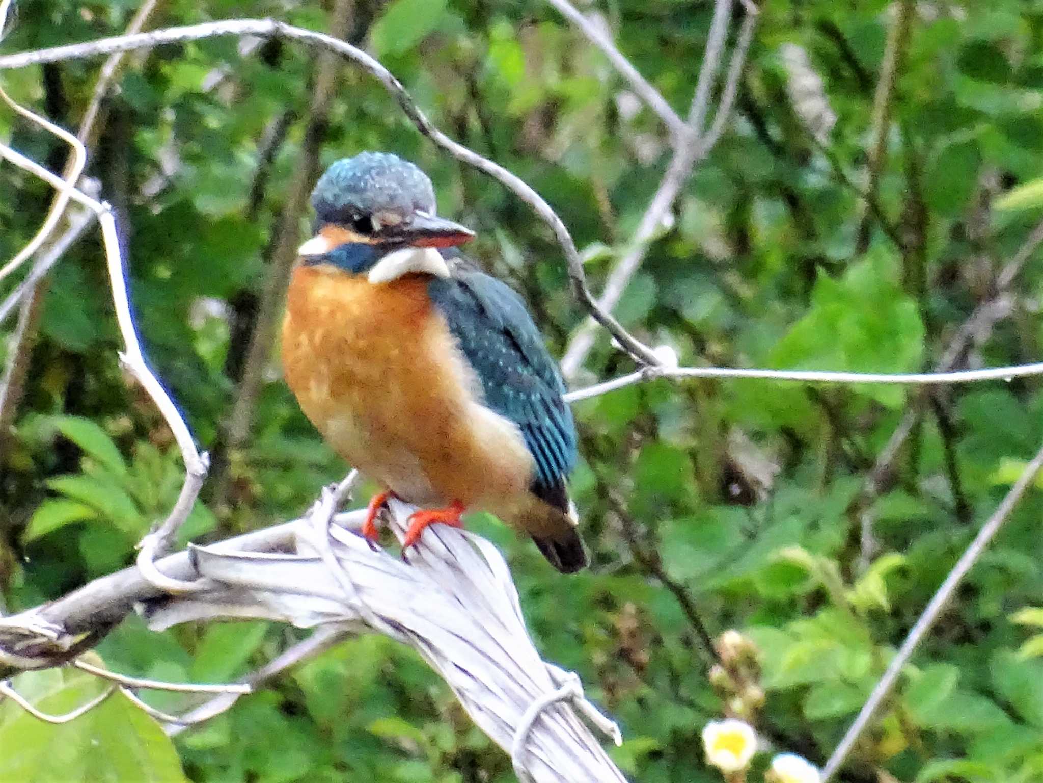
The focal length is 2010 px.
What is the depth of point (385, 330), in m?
0.549
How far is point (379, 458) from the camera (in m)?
0.555
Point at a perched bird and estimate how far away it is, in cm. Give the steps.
Pixel: (427, 362)
Opposite edges: (320, 181), (568, 572)
Apparent size = √((568 - 320)² + (572 - 181)²) = 463 px
Real size ≈ 12.8 cm
Depth = focal length · real size / apparent size = 2010 · 12.8 / 463 = 55.6 cm
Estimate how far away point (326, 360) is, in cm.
55.1
